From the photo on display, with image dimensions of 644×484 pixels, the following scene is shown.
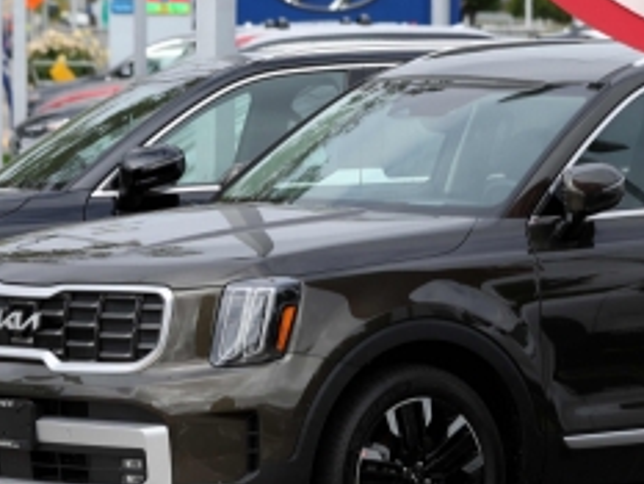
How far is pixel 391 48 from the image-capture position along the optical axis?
1271 cm

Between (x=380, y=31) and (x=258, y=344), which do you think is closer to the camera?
(x=258, y=344)

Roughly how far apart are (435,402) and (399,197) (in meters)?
1.09

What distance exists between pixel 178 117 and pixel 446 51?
153 cm

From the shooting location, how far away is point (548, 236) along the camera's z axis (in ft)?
30.6

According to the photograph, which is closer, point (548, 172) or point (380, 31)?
point (548, 172)

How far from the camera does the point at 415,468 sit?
351 inches

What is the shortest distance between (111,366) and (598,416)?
1718 mm

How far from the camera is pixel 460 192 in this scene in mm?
9602

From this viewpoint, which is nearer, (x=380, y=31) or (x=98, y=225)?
(x=98, y=225)

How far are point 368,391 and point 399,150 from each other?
147 centimetres

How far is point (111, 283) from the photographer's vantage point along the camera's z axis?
8.93 m

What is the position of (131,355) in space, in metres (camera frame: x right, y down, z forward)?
(-0.62, 0.37, 8.85)

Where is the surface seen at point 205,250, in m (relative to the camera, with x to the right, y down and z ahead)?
(-0.39, 0.03, 9.01)

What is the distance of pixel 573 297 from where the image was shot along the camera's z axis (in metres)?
9.30

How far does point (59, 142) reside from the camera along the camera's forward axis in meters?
12.3

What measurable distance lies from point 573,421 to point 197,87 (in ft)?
11.3

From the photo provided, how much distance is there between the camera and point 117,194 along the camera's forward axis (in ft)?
38.1

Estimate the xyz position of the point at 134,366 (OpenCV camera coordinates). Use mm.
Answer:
(-607, 402, 8800)

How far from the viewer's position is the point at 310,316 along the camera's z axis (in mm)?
8707

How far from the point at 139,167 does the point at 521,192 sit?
210 centimetres
